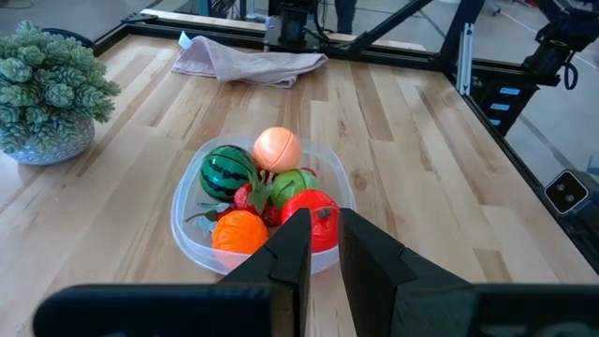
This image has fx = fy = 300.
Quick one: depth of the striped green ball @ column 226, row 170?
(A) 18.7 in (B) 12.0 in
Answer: B
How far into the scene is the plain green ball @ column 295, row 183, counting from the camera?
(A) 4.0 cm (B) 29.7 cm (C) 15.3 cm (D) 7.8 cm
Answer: B
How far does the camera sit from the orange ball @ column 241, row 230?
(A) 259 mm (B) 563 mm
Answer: A
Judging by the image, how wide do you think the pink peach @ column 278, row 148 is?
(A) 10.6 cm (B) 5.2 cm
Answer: B
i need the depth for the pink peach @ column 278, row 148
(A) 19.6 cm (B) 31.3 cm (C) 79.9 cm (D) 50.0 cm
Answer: B
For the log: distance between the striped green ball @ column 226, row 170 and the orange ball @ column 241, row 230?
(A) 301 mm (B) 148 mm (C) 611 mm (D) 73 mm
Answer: D
